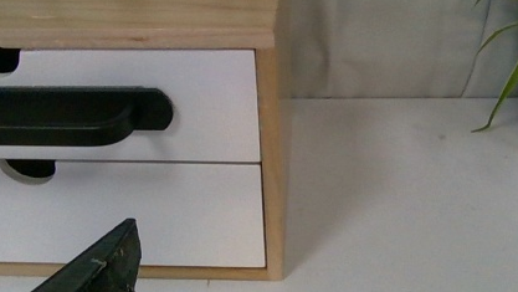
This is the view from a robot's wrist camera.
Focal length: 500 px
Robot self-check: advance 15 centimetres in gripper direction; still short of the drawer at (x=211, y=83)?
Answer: Yes.
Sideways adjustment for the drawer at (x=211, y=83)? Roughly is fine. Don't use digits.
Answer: Left: six centimetres.
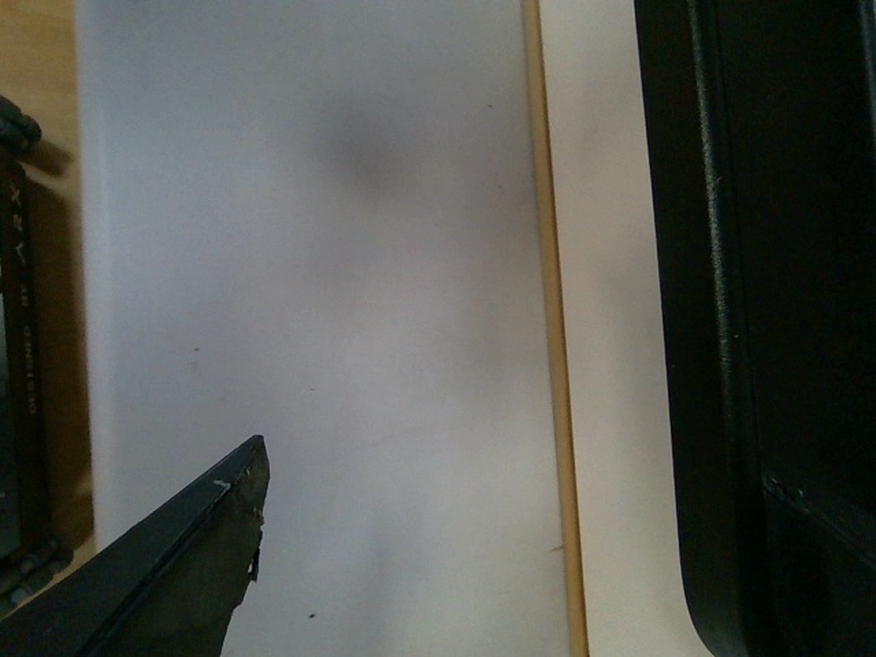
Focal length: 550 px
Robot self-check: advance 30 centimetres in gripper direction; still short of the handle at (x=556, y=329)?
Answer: No.
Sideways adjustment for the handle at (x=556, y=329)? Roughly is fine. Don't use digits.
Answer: Right: five centimetres.
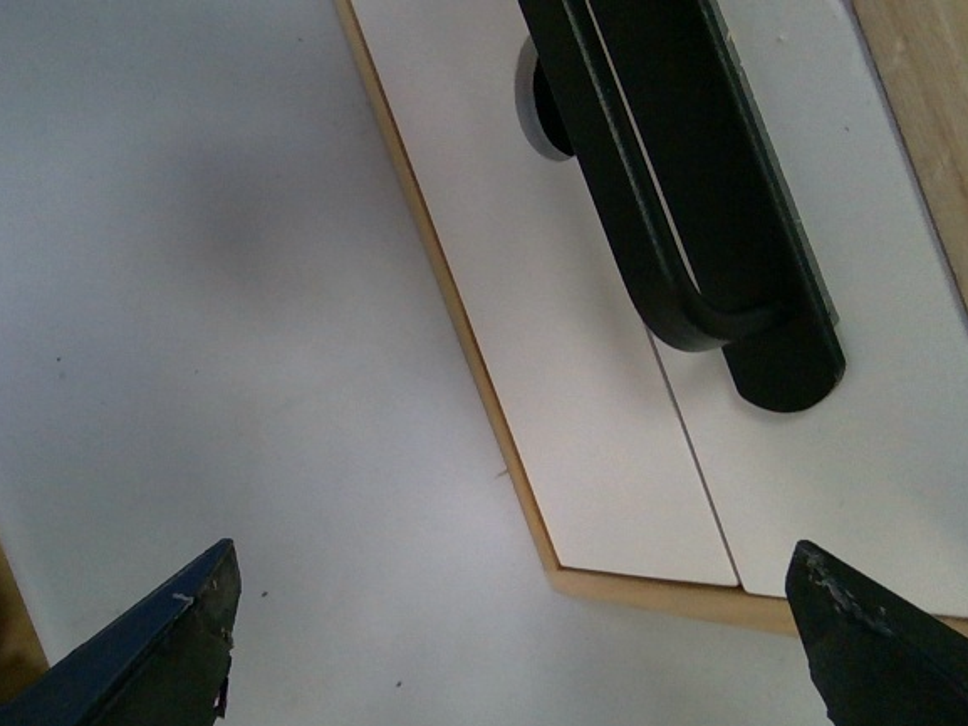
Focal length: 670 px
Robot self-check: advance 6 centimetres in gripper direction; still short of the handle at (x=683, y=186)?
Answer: Yes.
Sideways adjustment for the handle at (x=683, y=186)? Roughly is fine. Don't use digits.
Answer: Right: five centimetres.
